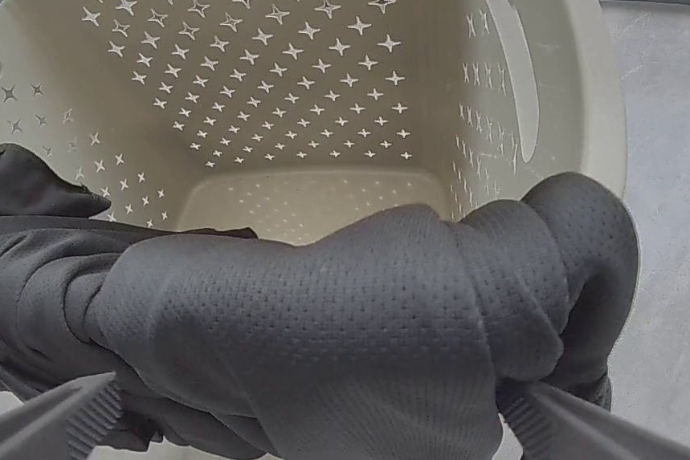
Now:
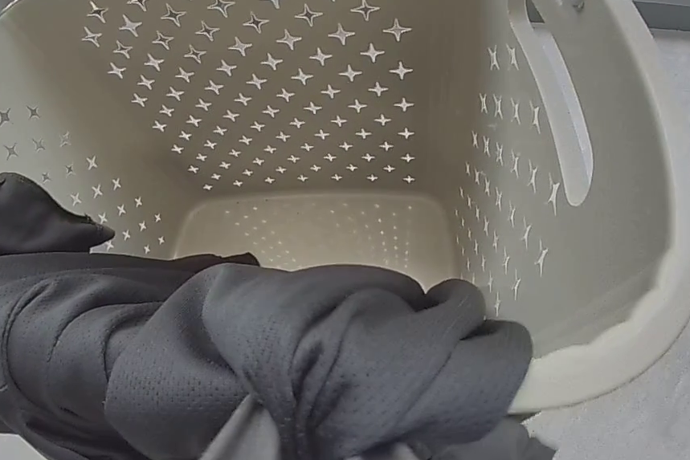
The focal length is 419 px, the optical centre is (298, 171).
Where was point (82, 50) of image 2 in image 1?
[83, 29]
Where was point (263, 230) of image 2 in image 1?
[266, 208]
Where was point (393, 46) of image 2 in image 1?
[380, 18]
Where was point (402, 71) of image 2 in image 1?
[390, 44]
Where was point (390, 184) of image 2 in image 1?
[388, 160]
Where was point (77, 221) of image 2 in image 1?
[73, 190]
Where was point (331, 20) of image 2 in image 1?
out of view
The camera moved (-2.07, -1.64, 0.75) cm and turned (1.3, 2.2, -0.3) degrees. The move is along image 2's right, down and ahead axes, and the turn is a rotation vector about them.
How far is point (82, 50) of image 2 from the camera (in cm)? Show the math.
Same point in image 1: (83, 29)
Lens distortion: too large to triangulate
Depth ≈ 33.1 cm
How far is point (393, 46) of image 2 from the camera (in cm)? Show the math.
Same point in image 1: (380, 18)
Lens distortion: too large to triangulate
Depth ≈ 30.1 cm
